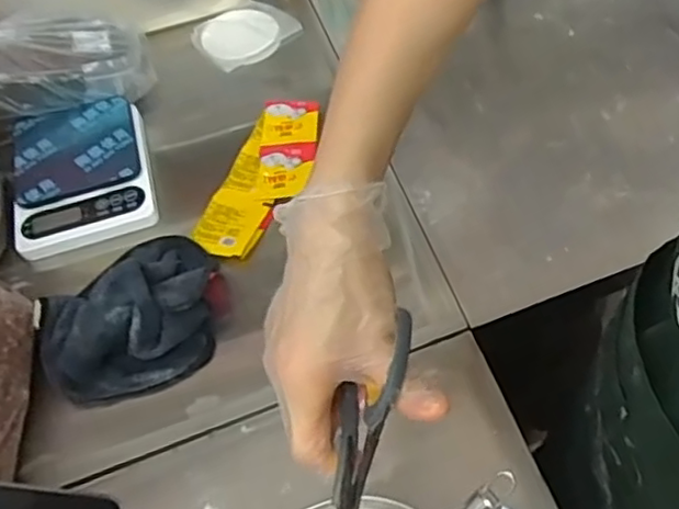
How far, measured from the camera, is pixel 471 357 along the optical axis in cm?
61.0

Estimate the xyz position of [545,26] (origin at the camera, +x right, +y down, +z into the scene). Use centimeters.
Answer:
(27.8, -30.6, 84.0)

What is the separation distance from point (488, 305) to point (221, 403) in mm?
259

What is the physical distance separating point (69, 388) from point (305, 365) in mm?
360

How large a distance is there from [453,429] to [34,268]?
1.525 feet

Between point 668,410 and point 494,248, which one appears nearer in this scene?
point 668,410

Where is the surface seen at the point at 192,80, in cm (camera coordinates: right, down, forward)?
(-17.6, -21.9, 85.2)

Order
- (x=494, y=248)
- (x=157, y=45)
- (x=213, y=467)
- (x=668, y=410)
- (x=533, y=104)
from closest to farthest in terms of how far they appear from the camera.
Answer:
(x=668, y=410) < (x=213, y=467) < (x=494, y=248) < (x=533, y=104) < (x=157, y=45)

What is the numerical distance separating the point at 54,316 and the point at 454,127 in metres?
0.45

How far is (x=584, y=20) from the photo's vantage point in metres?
0.84

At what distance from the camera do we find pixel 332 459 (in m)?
0.36

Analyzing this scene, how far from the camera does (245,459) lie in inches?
23.40

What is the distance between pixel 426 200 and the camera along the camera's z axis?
2.347ft

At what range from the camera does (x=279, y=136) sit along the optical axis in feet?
2.56

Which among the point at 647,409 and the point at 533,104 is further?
the point at 533,104

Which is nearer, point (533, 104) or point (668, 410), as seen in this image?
point (668, 410)

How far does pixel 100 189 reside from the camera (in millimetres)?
749

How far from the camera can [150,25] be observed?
904mm

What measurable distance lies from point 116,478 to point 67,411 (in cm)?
9.3

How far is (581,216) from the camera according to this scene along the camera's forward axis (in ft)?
2.22

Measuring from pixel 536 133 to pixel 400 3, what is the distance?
44.2 centimetres

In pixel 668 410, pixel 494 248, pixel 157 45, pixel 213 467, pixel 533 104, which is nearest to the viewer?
pixel 668 410

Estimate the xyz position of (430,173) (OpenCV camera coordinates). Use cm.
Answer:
(10.4, -9.1, 72.7)
